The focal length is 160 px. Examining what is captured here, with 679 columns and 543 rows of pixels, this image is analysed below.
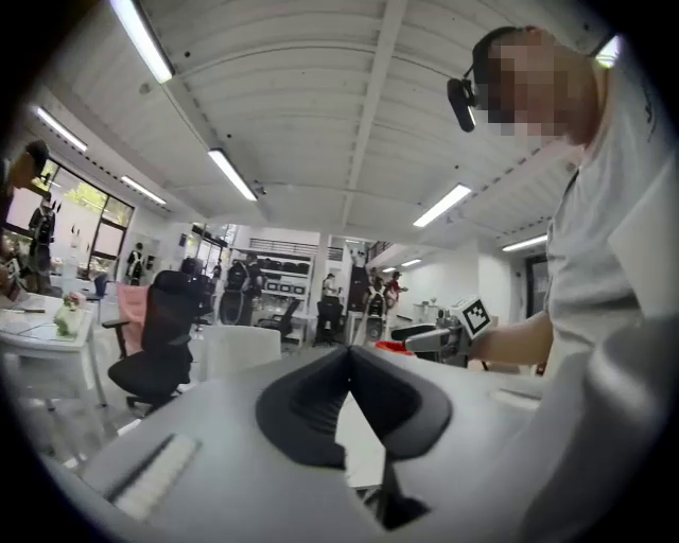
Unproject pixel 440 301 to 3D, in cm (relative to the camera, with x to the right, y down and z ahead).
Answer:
(278.8, 96.2, 410.8)

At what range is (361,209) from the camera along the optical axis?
3.187 metres

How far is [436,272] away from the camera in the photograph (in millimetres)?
4420

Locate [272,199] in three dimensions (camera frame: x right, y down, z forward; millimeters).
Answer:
(-1512, -1454, 3062)

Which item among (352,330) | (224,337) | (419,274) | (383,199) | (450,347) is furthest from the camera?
(419,274)

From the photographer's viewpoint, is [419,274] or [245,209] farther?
[419,274]

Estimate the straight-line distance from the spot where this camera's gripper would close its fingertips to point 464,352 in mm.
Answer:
279

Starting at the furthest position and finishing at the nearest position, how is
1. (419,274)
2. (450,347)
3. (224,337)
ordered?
(419,274), (224,337), (450,347)

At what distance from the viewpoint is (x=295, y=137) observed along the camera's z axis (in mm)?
1578

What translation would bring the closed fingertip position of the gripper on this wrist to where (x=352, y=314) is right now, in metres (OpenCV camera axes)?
(0.184, 0.907, 3.113)

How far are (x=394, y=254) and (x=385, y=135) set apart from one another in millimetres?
3764

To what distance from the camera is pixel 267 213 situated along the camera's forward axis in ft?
11.859

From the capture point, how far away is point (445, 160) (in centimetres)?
159.2

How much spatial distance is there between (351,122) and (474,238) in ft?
12.339

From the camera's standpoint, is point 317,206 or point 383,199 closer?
point 383,199

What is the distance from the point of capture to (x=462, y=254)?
3600 millimetres

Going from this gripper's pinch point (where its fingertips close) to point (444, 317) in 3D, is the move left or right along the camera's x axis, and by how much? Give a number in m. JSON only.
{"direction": "right", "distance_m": 0.215}

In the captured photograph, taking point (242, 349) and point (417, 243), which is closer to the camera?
point (242, 349)

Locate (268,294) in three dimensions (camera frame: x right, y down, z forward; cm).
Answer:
(-161.7, 56.6, 324.6)

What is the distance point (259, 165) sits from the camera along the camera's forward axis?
2.059m

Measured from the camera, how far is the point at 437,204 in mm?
1918

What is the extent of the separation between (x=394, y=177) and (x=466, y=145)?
1.075 metres

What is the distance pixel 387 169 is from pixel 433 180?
0.718 metres

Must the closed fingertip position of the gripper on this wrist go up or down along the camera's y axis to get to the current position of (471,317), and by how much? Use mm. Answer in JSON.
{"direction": "down", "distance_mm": 41}

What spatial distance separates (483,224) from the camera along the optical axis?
275.5 cm

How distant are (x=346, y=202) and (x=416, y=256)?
3215mm

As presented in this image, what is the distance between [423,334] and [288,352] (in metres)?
2.861
